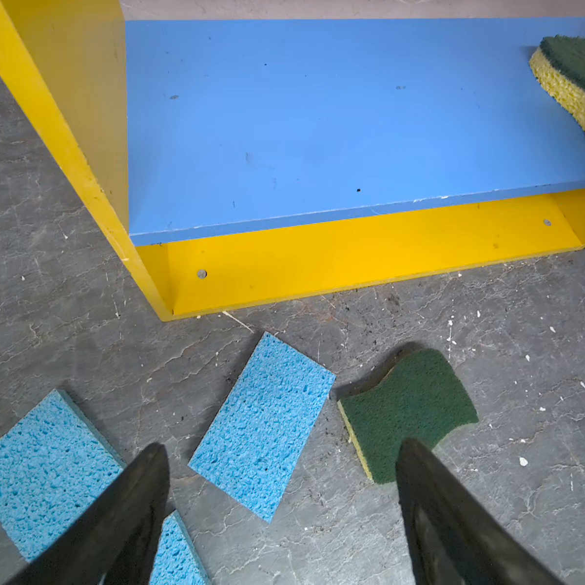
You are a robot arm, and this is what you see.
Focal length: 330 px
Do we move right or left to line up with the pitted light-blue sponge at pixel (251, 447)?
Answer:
left
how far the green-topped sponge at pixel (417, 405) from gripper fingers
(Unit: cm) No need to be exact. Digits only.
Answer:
23
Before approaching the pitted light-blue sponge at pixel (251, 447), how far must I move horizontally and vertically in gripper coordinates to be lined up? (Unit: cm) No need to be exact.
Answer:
3 left, then 15 down
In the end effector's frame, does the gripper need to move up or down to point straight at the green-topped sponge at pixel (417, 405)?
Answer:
down
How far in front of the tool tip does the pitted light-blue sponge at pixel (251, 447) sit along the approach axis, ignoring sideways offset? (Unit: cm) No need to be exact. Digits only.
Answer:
12
